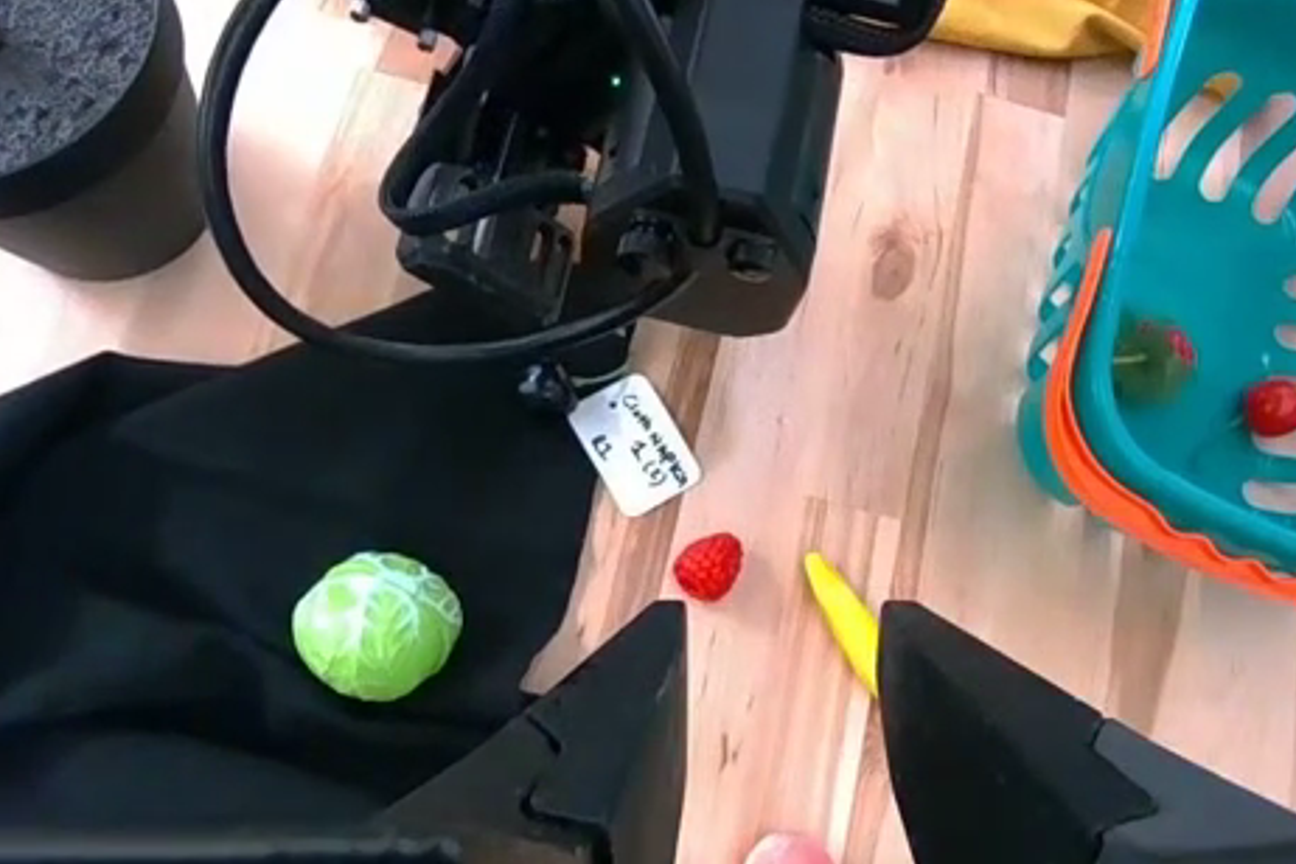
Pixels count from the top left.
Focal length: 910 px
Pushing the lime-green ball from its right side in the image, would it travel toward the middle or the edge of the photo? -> the edge
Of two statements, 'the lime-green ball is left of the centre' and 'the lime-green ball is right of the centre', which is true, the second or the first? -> the first
